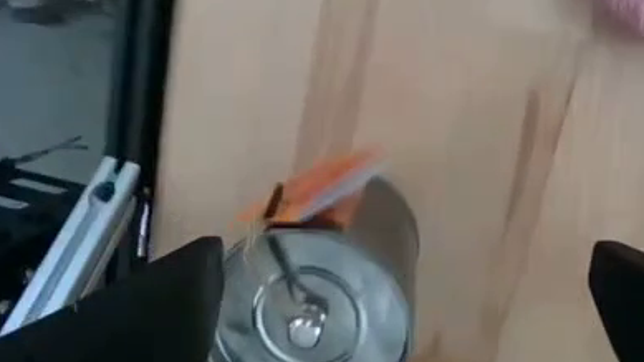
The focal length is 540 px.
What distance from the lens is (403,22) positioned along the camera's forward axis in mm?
238

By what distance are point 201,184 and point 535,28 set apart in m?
0.176

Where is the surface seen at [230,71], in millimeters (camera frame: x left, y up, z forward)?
(43, 53, 261)

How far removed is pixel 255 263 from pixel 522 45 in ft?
0.488

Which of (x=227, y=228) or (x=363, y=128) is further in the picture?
(x=227, y=228)

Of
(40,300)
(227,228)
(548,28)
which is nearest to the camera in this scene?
(548,28)

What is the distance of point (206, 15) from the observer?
25.7cm

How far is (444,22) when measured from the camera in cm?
23.5

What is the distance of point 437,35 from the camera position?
0.776 feet

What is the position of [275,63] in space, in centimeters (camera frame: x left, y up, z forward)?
(2.1, 5.6, 25.5)

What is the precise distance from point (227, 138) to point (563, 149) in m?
0.160

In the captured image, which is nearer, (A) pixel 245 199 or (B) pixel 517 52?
(B) pixel 517 52

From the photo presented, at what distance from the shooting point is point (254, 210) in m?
0.275

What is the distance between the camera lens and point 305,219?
0.184 m

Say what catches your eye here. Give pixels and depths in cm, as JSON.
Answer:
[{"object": "shiny silver candle stick holder", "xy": [318, 314], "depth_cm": 18.1}]

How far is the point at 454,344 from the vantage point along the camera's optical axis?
270 mm

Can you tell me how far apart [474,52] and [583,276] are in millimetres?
119

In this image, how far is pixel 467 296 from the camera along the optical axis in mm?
263
